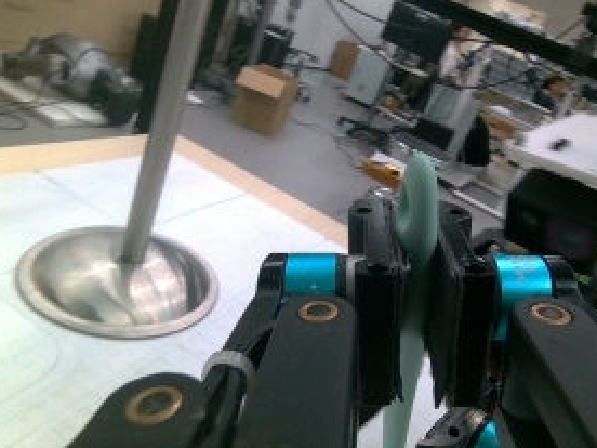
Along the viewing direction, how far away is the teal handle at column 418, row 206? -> 9.5 cm
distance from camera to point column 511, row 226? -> 19.6 cm
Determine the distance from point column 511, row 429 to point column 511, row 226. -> 14.1 cm
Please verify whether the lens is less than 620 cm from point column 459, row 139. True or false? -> true
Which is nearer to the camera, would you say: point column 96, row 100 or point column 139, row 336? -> point column 139, row 336
